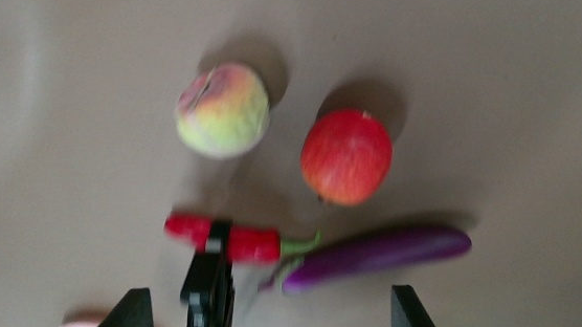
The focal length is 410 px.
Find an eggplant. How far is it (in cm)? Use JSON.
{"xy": [416, 243], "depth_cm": 39.4}
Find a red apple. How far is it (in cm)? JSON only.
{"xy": [345, 154], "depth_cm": 31.3}
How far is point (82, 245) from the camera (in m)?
0.50
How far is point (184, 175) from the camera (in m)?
0.42
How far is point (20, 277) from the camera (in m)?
0.55
